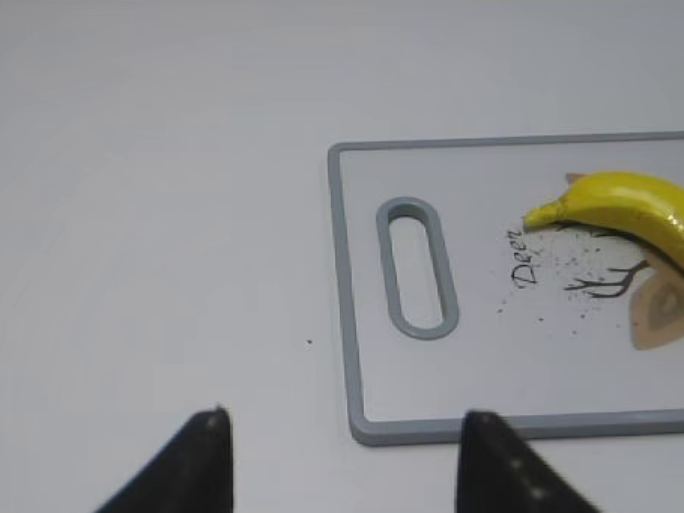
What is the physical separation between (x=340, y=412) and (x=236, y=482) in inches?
2.51

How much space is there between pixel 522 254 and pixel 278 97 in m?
0.227

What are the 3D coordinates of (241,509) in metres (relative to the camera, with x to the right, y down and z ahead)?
(-0.048, 0.121, 0.352)

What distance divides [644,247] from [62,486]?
35.7 cm

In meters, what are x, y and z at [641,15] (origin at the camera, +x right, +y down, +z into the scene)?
(0.253, -0.203, 0.637)

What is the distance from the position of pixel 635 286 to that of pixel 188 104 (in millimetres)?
338

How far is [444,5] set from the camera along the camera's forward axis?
2.128ft

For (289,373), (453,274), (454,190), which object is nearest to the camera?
(289,373)

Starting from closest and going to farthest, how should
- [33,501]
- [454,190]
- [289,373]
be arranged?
1. [33,501]
2. [289,373]
3. [454,190]

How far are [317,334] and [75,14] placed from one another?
39.5 cm

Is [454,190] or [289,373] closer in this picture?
[289,373]

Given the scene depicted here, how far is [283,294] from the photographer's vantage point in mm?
438

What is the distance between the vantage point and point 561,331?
1.365 ft

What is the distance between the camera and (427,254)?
455 mm

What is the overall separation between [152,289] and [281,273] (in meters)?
0.078

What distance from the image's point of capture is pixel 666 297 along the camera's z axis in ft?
1.420

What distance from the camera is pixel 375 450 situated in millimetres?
373

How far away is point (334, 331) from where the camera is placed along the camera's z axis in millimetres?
420

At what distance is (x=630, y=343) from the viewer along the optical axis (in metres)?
0.411

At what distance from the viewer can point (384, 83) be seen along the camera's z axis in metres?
0.574

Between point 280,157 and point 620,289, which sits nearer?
point 620,289

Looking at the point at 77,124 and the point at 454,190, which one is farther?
the point at 77,124

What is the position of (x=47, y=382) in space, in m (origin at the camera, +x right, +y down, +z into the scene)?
(-0.158, 0.068, 0.396)
